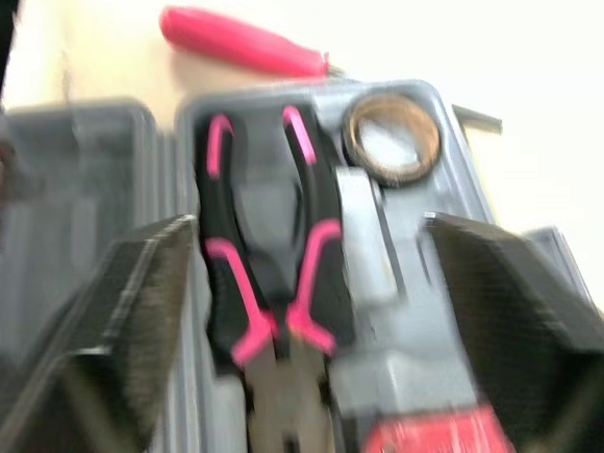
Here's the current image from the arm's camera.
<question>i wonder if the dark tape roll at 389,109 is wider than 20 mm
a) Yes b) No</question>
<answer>a</answer>
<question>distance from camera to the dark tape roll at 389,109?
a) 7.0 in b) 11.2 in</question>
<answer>a</answer>
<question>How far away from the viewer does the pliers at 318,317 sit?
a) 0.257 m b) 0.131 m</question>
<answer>b</answer>
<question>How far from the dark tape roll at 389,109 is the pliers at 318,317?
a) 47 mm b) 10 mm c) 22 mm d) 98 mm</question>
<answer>d</answer>
